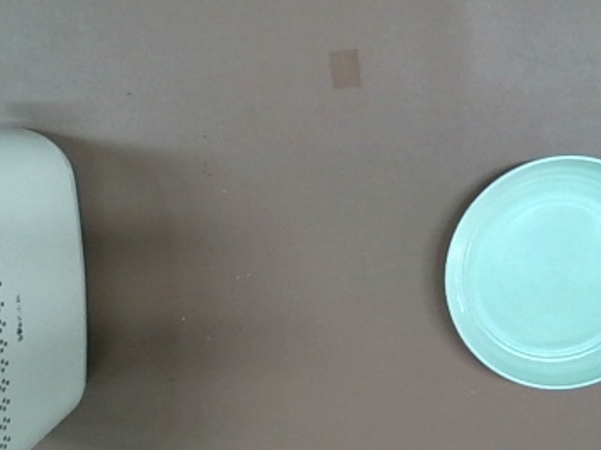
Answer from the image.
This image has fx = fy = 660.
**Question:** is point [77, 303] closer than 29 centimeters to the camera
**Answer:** no

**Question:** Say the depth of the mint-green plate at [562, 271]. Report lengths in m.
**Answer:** Estimated at 0.533 meters.

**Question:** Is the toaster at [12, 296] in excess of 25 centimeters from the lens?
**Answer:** yes

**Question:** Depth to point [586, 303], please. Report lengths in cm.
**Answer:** The camera is 53.4 centimeters from point [586, 303].

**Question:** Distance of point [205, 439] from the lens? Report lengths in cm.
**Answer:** Roughly 59.0 centimeters from the viewpoint.

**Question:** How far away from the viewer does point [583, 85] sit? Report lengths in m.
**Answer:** About 0.520 meters from the camera.

